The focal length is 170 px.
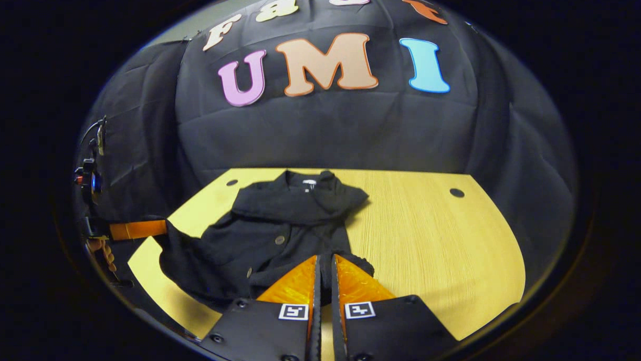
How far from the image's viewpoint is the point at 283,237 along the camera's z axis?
30.3 centimetres

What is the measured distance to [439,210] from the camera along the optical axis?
1.116 ft

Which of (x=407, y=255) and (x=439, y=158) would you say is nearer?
(x=407, y=255)

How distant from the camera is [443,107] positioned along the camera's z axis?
18.26 inches

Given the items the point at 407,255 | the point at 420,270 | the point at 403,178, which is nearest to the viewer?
the point at 420,270

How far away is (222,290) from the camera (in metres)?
0.174

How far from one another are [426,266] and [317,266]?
0.731 ft

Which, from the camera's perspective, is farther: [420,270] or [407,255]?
[407,255]

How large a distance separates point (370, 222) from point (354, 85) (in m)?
0.522

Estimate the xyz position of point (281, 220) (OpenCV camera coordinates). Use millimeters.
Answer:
(-77, 88, 327)

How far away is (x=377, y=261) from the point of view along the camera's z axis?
0.243 meters

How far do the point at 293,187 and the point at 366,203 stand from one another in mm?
207

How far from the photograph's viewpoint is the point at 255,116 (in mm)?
684

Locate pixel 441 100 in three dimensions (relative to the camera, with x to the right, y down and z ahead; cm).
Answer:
(43.5, -35.1, 45.5)

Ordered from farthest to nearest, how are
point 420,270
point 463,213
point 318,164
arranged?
point 318,164 > point 463,213 > point 420,270

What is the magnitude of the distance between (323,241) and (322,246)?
0.012 metres

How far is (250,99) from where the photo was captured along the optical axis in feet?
2.125

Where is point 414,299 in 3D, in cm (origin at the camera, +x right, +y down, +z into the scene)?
(4.7, 6.4, 5.5)

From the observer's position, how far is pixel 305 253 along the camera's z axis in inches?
10.54

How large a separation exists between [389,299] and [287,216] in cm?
28.6

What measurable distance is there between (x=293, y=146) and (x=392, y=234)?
56.0cm

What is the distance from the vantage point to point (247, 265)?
243 mm
